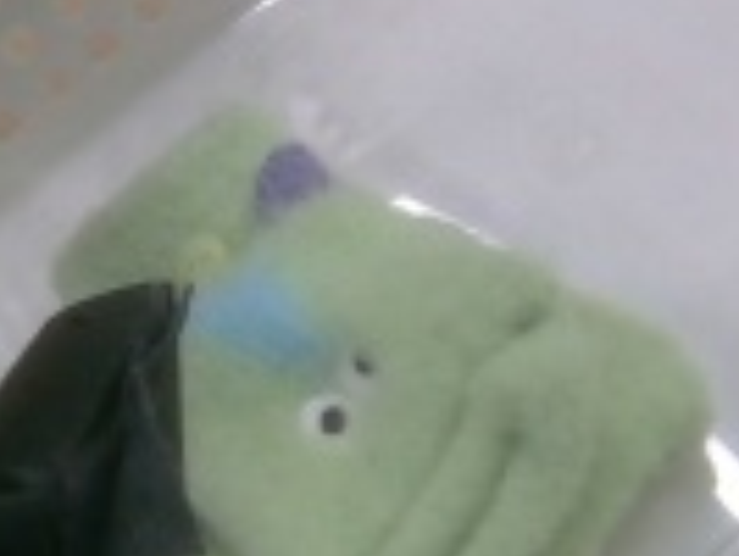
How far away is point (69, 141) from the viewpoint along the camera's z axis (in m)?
0.301

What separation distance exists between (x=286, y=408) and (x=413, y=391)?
2.5cm

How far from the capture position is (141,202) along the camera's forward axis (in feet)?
0.774

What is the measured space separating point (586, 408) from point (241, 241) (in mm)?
75

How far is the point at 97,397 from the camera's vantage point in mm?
81

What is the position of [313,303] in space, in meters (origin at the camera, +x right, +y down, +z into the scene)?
(-0.009, 0.004, 0.204)

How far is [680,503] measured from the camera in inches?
8.71

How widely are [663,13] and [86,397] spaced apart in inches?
8.80

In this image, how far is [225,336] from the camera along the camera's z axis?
20.7 cm

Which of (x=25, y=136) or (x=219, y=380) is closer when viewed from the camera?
(x=219, y=380)

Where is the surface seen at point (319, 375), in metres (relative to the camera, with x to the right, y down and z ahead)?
(-0.008, 0.016, 0.204)

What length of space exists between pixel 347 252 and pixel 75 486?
0.442 feet

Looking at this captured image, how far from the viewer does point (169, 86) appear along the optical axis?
0.308 m

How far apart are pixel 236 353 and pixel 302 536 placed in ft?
0.113

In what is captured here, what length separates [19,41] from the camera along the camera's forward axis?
0.278 meters

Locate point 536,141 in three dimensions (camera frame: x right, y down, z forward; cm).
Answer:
(3.7, -3.0, 26.8)

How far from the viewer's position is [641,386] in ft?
0.641

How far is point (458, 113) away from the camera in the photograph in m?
0.279

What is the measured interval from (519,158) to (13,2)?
11.9 cm
